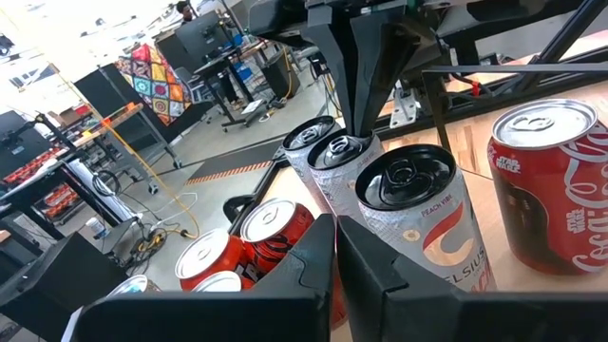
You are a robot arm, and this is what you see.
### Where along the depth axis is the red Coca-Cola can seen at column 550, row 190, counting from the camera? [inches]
7.4 in

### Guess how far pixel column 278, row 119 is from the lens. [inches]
154.5 in

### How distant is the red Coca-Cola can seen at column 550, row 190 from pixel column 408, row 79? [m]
0.376 m

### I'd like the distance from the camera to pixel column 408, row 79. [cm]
52.2 cm

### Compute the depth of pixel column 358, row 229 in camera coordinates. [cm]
9.1 cm

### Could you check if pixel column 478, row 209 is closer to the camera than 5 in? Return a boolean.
false

